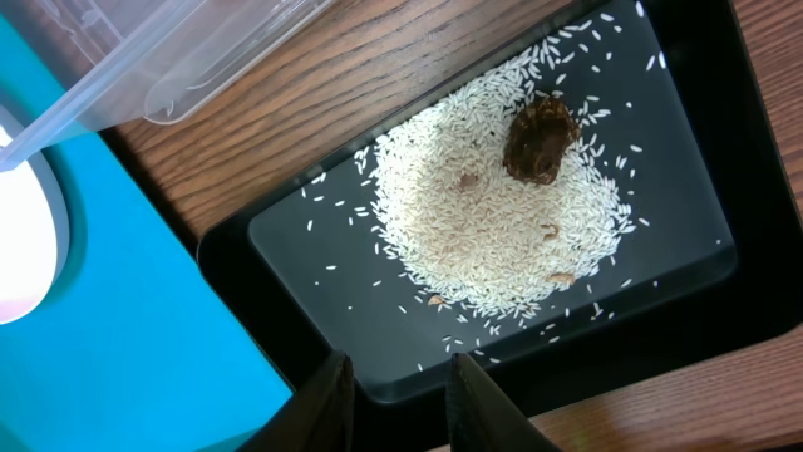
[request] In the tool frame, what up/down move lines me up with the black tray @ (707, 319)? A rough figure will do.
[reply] It's 0.07 meters down.
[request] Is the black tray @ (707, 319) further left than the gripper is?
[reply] no
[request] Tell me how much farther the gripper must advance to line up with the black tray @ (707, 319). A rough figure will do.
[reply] 0.11 meters or so.
